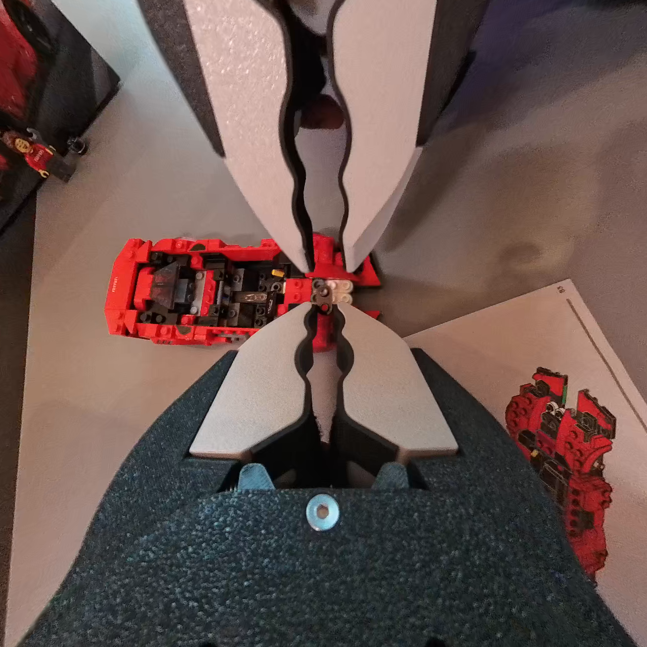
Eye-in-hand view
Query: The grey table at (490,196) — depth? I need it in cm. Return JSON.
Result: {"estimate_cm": 16.8}
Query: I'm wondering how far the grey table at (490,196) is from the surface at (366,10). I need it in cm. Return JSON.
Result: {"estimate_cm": 13.5}
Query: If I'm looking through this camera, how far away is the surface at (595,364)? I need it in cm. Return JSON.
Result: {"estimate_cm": 14.0}
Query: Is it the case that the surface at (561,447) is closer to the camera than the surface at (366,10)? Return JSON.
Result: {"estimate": false}
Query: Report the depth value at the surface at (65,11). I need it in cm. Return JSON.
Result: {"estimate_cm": 30.1}
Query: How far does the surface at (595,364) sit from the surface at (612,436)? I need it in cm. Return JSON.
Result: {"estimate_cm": 3.5}
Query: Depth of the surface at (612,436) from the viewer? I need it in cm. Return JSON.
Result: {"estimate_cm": 13.2}
